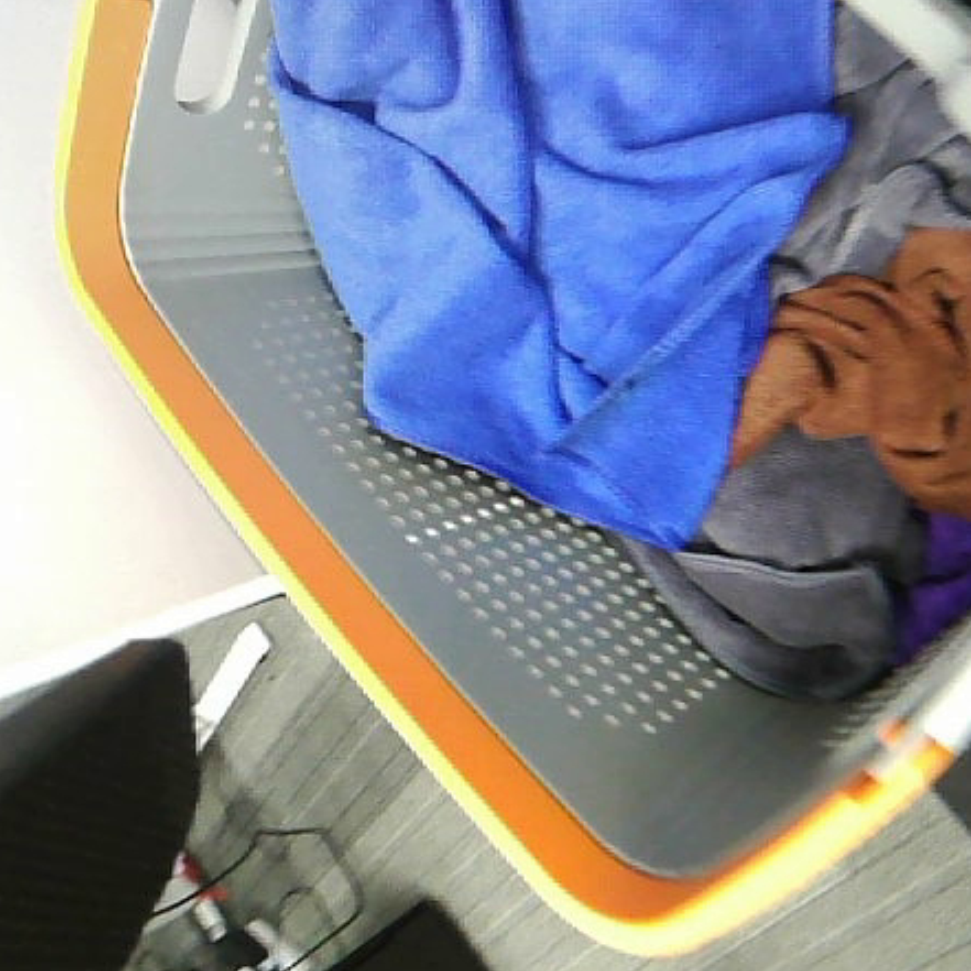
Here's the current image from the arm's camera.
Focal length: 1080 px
Prompt: Tool tip moves 200 millimetres along its heading. Still short of the blue towel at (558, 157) afterwards? (Y/N)
Response: Y

Prompt: Which way is the blue towel from the fingertips, left or right, and how far?
Response: left by 15 millimetres

